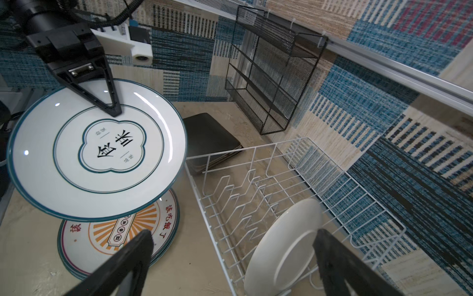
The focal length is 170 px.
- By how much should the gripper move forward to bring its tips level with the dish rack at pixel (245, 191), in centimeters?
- about 31.9 cm
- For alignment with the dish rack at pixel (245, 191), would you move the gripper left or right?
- right
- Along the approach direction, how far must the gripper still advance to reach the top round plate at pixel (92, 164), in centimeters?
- about 13.4 cm
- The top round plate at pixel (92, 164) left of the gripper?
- yes
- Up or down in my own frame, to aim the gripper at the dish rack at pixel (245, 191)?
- down
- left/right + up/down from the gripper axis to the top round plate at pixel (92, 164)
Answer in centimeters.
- left by 19.2 cm / down by 3.7 cm
